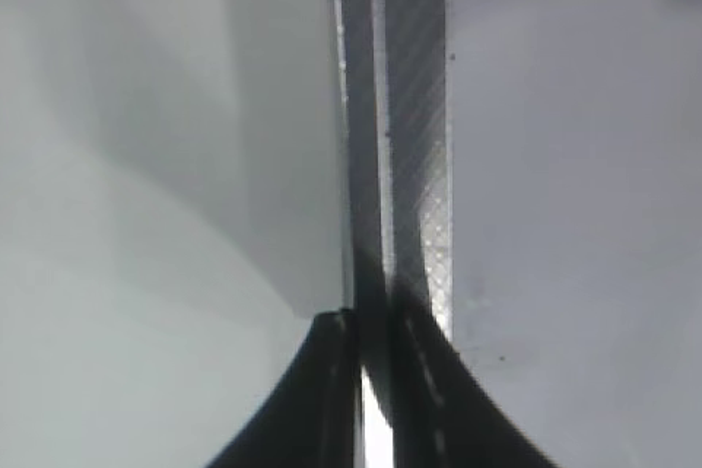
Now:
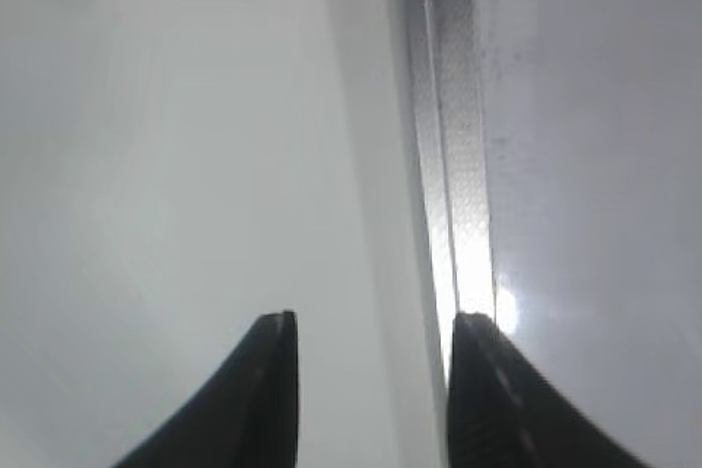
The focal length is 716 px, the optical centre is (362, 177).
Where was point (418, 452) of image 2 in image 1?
out of view
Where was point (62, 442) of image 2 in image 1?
out of view
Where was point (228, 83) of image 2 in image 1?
[101, 352]
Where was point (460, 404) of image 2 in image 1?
on the gripper
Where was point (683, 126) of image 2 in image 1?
out of view
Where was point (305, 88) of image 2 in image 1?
[211, 359]
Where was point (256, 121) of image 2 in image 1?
[139, 399]
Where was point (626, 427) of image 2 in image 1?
out of view
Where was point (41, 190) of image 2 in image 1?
out of view
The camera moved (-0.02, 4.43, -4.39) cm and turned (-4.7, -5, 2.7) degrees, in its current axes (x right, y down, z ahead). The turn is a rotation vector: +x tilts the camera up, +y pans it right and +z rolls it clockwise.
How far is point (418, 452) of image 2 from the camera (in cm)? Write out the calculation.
In image 1: out of view, so can't triangulate
Estimated depth ≈ 23.2 cm
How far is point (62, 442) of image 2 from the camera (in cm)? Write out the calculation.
In image 1: out of view, so can't triangulate
Estimated depth ≈ 22.5 cm
